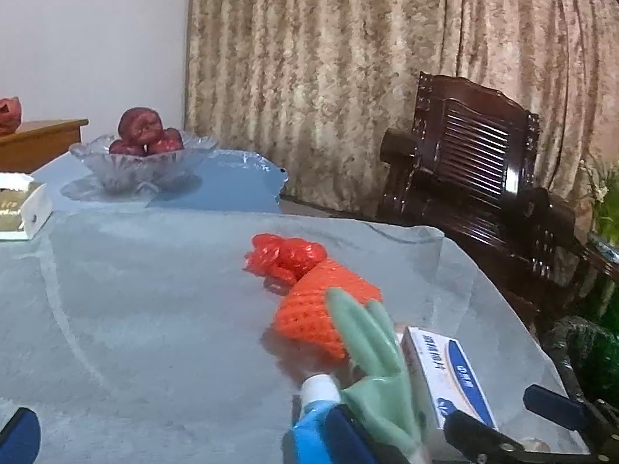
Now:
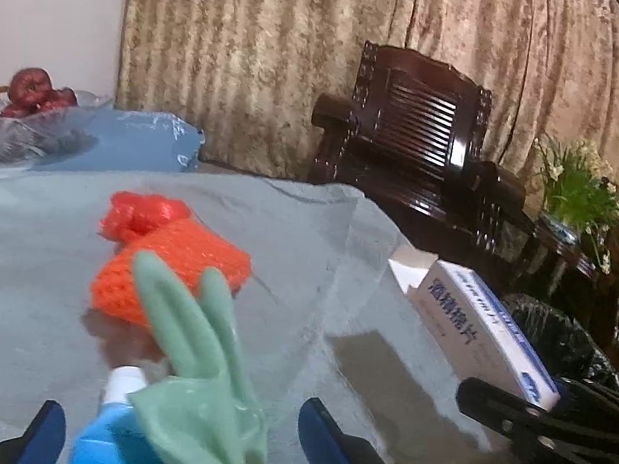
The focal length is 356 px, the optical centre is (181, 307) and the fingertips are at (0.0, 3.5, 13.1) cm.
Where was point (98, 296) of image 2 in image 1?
[283, 322]
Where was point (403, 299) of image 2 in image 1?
[484, 323]
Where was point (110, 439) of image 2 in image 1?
[315, 428]
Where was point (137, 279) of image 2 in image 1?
[332, 308]
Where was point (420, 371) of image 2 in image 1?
[500, 380]
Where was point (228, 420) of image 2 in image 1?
[407, 405]
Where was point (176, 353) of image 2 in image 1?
[367, 361]
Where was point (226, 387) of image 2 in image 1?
[406, 382]
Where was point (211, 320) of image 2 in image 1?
[387, 336]
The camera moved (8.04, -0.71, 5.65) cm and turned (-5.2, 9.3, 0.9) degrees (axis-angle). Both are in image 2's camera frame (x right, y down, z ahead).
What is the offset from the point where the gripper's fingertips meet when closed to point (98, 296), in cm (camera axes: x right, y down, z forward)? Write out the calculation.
Match in image 1: (283, 322)
Lens distortion: small
With the camera's turn undone = (283, 322) rotated by (5.2, -9.3, -0.9) degrees = (223, 289)
Disparity in x = 223 - 98 = 125 px
Pixels from centre = 223 - 181 = 42 px
Depth = (focal length · move right - pixels from centre · move ahead) / disparity = (356 · 8.04 - 42 · 5.65) / 125 = (2862.24 - 237.3) / 125 = 2624.94 / 125 = 21.0 cm
Right of the camera ≈ -5.1 cm
Down from the camera ≈ -0.6 cm
From the fingertips = (right, down, depth) - fingertips = (-5.1, -0.6, 21.0) - (0.0, 3.5, 13.1) = (-5.1, -4.1, 7.9) cm
Between the fingers? no
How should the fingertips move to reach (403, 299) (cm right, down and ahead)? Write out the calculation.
Match in image 1: (484, 323)
Lens distortion: too large to triangulate
Estimated depth ≈ 26.7 cm
Right of the camera ≈ 19.3 cm
Down from the camera ≈ -0.6 cm
From the fingertips = (right, down, depth) - fingertips = (19.3, -0.6, 26.7) - (0.0, 3.5, 13.1) = (19.3, -4.1, 13.6) cm
Between the fingers? no
